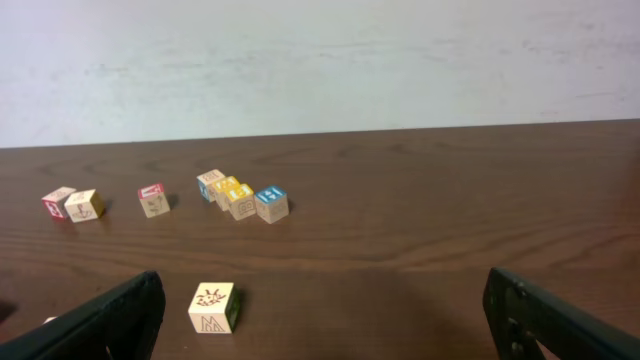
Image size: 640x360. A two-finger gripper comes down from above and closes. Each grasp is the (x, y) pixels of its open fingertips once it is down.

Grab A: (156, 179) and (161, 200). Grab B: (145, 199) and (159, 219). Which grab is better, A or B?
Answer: B

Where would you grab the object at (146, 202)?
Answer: [[136, 214], [176, 200]]

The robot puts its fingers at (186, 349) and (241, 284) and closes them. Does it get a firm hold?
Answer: Yes

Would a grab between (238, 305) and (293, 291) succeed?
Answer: No

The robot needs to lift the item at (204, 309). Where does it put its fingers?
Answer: [[181, 309], [256, 319]]

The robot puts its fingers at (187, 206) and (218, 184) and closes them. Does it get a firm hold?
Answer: No

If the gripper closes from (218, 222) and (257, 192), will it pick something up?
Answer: Yes

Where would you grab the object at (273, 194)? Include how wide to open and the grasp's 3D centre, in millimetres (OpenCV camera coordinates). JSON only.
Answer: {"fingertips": [[212, 218], [255, 189]], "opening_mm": 75, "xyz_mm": [-106, 32, 422]}

